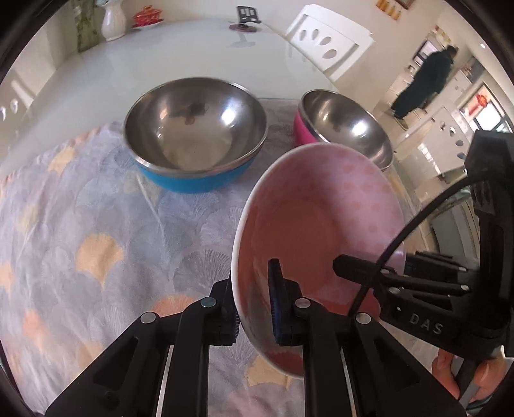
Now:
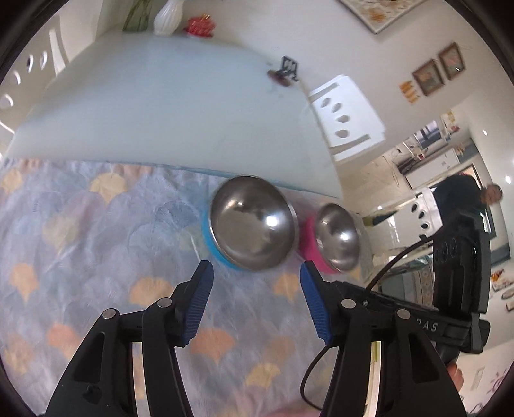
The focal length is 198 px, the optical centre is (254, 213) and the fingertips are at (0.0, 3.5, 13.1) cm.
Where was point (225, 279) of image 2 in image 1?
[186, 218]
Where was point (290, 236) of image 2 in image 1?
[255, 119]
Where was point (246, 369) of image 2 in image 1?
[244, 361]
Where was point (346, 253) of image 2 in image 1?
[369, 150]
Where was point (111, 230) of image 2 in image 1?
[61, 199]
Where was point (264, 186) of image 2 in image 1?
[201, 82]
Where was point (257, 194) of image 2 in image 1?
[197, 95]
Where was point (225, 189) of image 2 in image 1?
[140, 108]
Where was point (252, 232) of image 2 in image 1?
[206, 141]
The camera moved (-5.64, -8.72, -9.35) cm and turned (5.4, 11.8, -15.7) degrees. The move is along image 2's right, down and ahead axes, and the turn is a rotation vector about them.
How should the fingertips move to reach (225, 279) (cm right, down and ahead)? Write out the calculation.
Match in image 1: (186, 218)
Lens distortion: small
With the camera's turn undone = (186, 218) rotated by (-5.4, -11.8, 15.7) degrees = (135, 211)
Disparity in x = 135 - 225 = -90 px
Pixels from centre = 135 - 254 = -119 px
Depth = (focal length * move right - pixels from centre * move ahead) / disparity = (198 * (-5.64) - (-119) * (-9.35)) / (-90) = (-1116.72 - 1112.65) / (-90) = -2229.37 / (-90) = 24.8 cm
Right of the camera: about -3.8 cm
Down from the camera: about 8.6 cm
Offset = (right, down, depth) - fingertips = (-3.8, 8.6, 24.8) - (0.0, 3.5, 13.1) = (-3.8, 5.1, 11.7) cm
Between the fingers? no
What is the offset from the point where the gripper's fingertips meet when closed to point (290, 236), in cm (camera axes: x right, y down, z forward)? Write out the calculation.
Match in image 1: (255, 119)
Lens distortion: small
With the camera's turn undone = (255, 119) rotated by (-5.4, -11.8, 15.7) degrees = (237, 138)
Disparity in y = 138 - 236 = -98 px
Pixels from centre = 138 - 213 = -75 px
Depth = (focal length * move down - pixels from centre * move ahead) / disparity = (198 * (-8.72) - (-75) * (-9.35)) / (-98) = (-1726.56 - 701.25) / (-98) = -2427.81 / (-98) = 24.8 cm
Right of the camera = (x - centre x) * depth / focal length = (290 - 254) * 24.8 / 198 = 4.5 cm
Down from the camera = (y - centre y) * depth / focal length = (236 - 213) * 24.8 / 198 = 2.9 cm
Offset = (right, down, depth) - fingertips = (4.5, 2.9, 24.8) - (0.0, 3.5, 13.1) = (4.5, -0.6, 11.7) cm
Between the fingers? no
